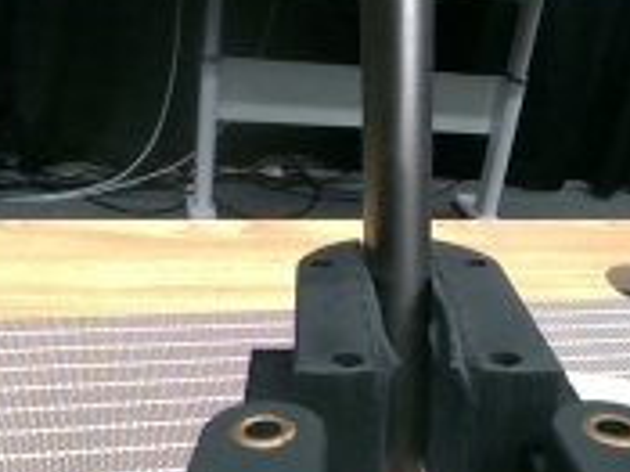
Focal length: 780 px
Operator: Tell me the distance from the viewpoint to the spot seen at <397, 52>.
Robot: about 9 centimetres
Operator: The spot seen at <397, 52> is how far from the spot at pixel <27, 236>?
Robot: about 35 centimetres
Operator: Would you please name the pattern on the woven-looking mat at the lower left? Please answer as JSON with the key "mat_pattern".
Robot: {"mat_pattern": "stripes"}
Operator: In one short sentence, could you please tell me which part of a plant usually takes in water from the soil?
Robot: The roots usually take in water from the soil.
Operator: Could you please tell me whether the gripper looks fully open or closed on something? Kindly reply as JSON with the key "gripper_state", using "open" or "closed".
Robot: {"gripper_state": "closed"}
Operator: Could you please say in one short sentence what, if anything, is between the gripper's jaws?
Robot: A dark, shiny, upright rod is between the gripper's jaws.
Operator: What's the as-the-crow-flies distance from the spot at pixel <55, 145> to the spot at pixel <610, 120>?
Robot: about 155 centimetres
